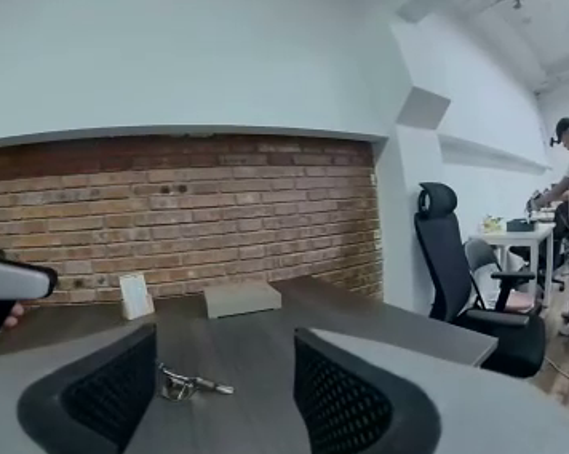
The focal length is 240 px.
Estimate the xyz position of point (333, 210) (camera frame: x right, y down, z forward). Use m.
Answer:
(0.245, -0.083, 1.232)

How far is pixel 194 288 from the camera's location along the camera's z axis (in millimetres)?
924

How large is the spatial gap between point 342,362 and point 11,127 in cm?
112.3

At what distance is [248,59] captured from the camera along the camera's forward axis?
90.0 centimetres

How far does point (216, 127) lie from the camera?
33.84 inches

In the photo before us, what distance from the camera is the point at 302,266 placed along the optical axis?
1.151 m

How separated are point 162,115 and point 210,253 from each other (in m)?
0.574

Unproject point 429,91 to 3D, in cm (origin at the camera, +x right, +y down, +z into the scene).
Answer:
(78.1, -67.3, 112.2)

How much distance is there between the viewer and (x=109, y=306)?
72.6cm

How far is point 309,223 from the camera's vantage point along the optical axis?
1168 millimetres

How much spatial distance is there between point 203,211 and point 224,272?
0.888 ft

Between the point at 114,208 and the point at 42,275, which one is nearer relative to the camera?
the point at 42,275

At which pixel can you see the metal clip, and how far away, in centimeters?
(186, 382), 37.5 centimeters

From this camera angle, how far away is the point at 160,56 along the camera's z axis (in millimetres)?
731

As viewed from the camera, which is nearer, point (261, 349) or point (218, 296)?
point (261, 349)

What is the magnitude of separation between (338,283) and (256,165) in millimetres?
712

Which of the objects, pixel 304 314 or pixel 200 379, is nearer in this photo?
pixel 200 379

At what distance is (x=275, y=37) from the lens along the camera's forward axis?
96.6 centimetres
